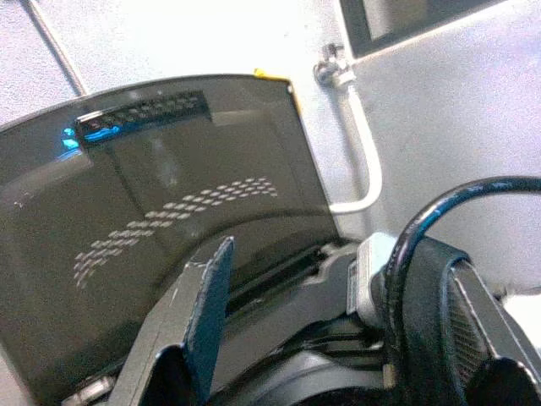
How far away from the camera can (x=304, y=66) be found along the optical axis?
762mm

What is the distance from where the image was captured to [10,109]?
0.479 metres

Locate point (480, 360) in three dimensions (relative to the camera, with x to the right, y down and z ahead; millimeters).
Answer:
(41, 32, 67)

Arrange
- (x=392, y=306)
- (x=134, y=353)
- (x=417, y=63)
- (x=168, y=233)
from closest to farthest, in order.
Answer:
1. (x=134, y=353)
2. (x=392, y=306)
3. (x=168, y=233)
4. (x=417, y=63)

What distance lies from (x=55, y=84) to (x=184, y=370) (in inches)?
22.70

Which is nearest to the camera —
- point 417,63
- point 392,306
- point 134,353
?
point 134,353

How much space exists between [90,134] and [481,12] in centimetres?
67.7

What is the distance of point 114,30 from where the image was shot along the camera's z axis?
564 millimetres

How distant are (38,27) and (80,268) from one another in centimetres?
37.5

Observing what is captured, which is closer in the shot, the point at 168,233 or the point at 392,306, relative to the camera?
the point at 392,306

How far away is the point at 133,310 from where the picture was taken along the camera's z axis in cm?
40.3

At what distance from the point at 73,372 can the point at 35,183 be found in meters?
0.206

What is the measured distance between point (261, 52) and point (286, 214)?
387mm

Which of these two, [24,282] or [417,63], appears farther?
[417,63]

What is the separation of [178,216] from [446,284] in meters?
0.384

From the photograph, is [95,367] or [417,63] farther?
[417,63]

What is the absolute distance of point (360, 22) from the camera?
79.8 centimetres

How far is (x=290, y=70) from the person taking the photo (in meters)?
0.746

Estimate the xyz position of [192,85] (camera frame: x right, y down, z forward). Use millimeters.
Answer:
(-102, -146, 433)

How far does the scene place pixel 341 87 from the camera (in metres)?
0.789

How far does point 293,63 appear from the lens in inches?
29.46

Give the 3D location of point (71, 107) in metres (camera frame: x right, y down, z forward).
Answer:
(-0.216, -0.100, 0.367)

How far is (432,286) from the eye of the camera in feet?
0.271
